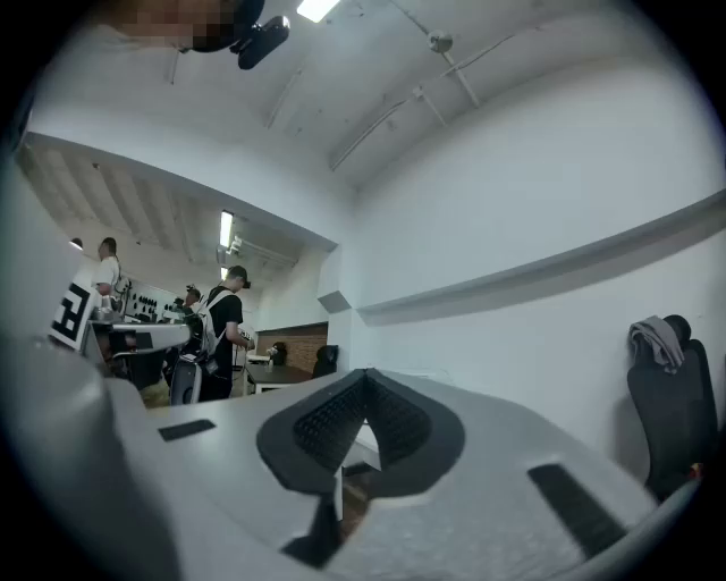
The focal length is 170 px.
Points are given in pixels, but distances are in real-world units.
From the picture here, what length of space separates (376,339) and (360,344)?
0.144m

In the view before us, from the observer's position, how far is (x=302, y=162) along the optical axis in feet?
5.104

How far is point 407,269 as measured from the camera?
1172 millimetres

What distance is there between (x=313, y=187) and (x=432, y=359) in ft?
6.177

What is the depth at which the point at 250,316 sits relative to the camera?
17.818ft

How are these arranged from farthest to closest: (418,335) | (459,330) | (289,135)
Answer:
(289,135), (418,335), (459,330)

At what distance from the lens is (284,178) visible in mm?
1382

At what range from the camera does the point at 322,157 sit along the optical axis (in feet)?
5.827

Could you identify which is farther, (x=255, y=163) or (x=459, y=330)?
(x=255, y=163)

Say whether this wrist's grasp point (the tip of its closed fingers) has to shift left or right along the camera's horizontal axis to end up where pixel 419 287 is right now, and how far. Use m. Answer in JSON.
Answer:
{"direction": "right", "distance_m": 0.359}

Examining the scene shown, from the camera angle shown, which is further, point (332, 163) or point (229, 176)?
point (332, 163)

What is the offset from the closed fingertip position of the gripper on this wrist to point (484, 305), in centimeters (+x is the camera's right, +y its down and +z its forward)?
(70.3, 6.3, 75.8)

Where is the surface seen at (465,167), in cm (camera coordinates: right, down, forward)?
(72.7, -85.0, 97.7)

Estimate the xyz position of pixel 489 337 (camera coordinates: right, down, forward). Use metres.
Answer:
(0.693, 0.288, 0.802)

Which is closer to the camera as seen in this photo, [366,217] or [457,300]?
[457,300]

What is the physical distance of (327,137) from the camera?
1591 mm

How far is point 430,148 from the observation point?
1276 mm

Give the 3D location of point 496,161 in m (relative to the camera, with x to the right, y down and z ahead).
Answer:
(0.862, -0.811, 0.802)

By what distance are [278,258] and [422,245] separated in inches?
124.66

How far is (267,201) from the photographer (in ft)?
4.081

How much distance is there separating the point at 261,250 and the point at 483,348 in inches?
142.80

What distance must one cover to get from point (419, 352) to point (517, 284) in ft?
2.452

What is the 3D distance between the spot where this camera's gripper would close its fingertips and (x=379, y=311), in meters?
1.401

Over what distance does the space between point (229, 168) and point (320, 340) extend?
7.015ft

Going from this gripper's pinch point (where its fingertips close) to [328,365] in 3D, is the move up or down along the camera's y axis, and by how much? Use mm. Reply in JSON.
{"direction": "down", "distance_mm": 656}

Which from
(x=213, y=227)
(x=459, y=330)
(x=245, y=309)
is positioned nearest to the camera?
(x=459, y=330)

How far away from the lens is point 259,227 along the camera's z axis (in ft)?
9.502
